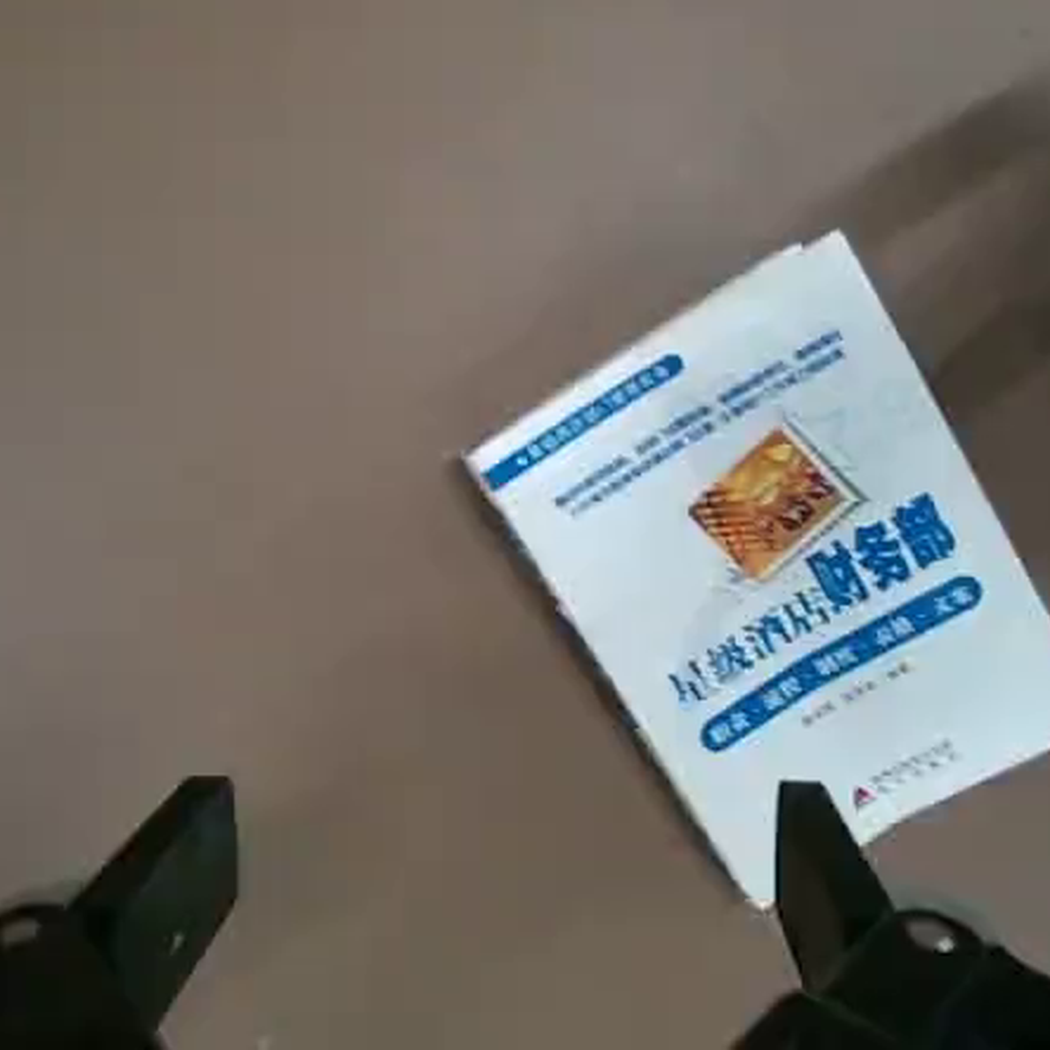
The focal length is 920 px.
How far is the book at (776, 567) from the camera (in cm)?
40.7
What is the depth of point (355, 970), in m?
0.37
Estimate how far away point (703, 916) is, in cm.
40.9
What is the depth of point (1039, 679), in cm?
42.1
